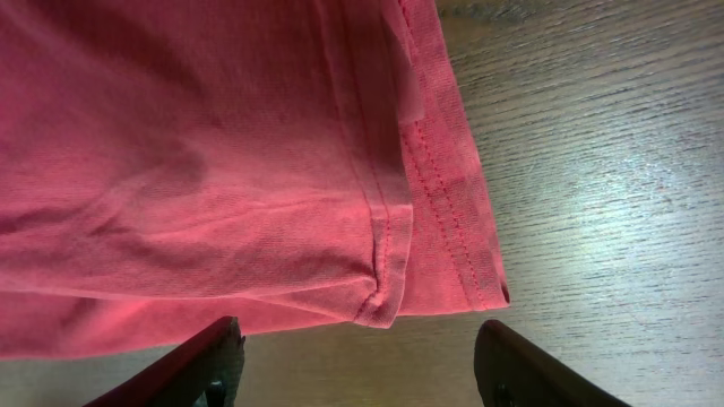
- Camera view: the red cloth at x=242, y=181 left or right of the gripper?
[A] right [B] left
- B
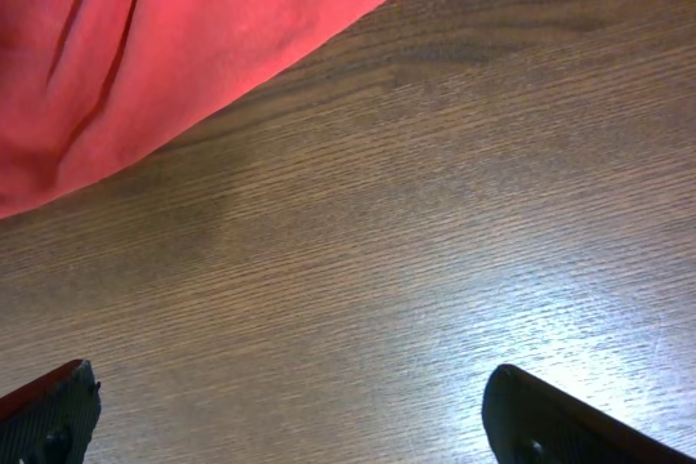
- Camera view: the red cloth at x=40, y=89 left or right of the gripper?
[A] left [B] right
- A
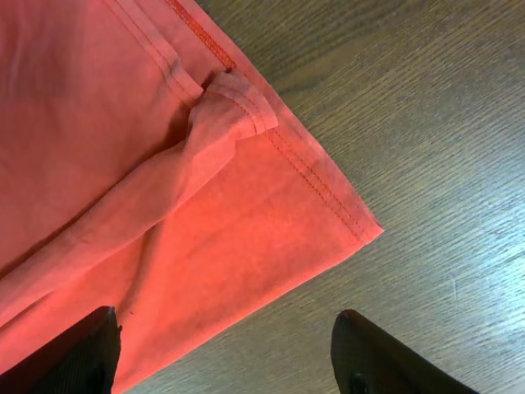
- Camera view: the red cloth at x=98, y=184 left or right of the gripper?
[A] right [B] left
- B
